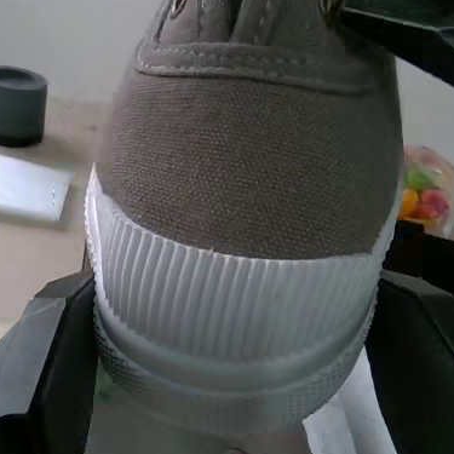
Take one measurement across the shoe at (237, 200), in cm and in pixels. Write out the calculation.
Real span ~ 5.0 cm
Edges: (86, 200), (397, 200)
Span in the image = 397 - 86 = 311 px
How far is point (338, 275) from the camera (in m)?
0.07
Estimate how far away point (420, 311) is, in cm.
7.5
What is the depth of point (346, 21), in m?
0.07
